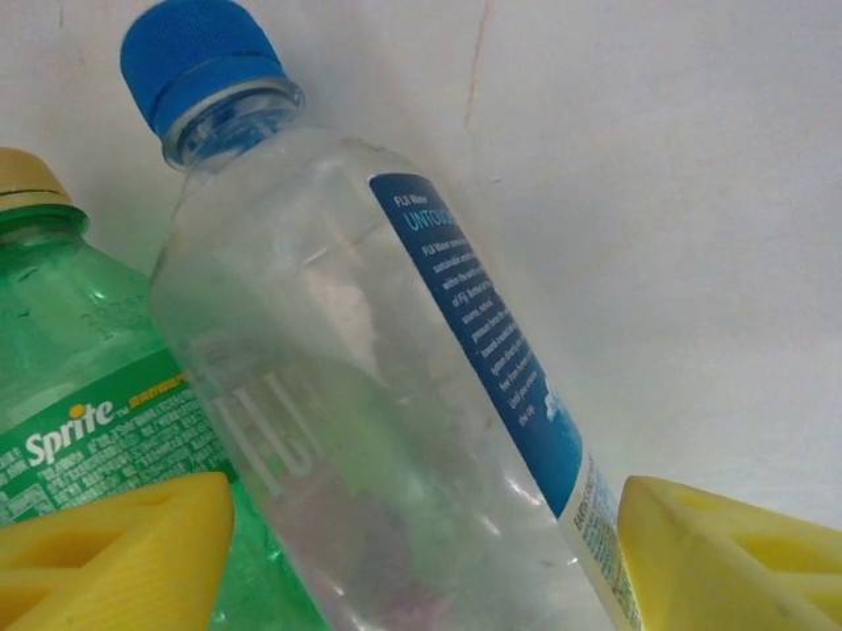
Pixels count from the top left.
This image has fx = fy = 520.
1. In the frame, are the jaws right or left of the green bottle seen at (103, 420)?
right
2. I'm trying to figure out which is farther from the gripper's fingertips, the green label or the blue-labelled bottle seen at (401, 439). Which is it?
green label
